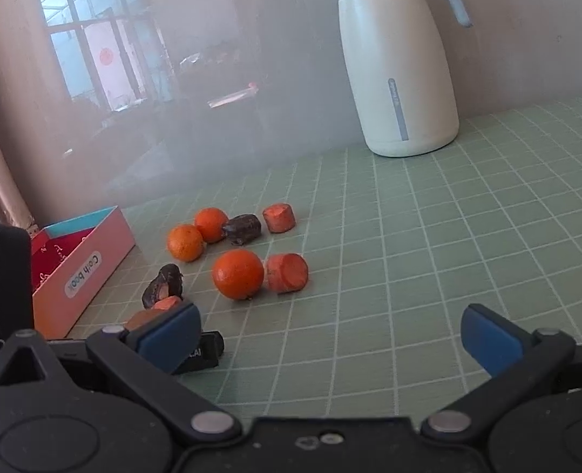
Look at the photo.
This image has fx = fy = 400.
Question: I want to know how far the spot at <401, 81> is from the camera.
A. 72 centimetres
B. 124 centimetres
C. 42 centimetres
Answer: C

Question: need distance the spot at <547, 361> to the spot at <541, 168>
A. 35 centimetres
B. 16 centimetres
Answer: A

Question: I'm wondering how far the spot at <415, 100> is from the spot at <280, 28>.
A. 39 centimetres
B. 24 centimetres
Answer: B

Question: What's the distance to the spot at <415, 100> from the camera position?
A. 43 centimetres
B. 30 centimetres
C. 21 centimetres
Answer: A

Question: At what distance from the camera does the spot at <547, 361> appear?
A. 7 centimetres
B. 14 centimetres
C. 10 centimetres
D. 20 centimetres
Answer: A

Question: Is the spot at <270, 114> farther from the camera than the spot at <541, 168>?
A. No
B. Yes
Answer: B

Question: What's the depth to the spot at <157, 261>?
A. 45 centimetres
B. 31 centimetres
Answer: A

